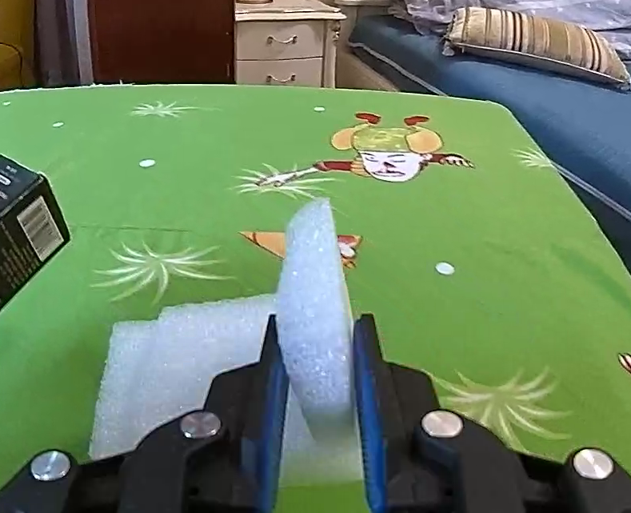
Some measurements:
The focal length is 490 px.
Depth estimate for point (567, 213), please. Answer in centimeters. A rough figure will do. The depth is 33 cm.
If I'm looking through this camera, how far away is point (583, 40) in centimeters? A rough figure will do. Depth: 114 cm.
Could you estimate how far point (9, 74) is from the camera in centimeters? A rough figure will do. That's 121 cm.
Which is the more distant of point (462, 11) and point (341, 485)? That's point (462, 11).
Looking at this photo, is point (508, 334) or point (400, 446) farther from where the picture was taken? That would be point (508, 334).
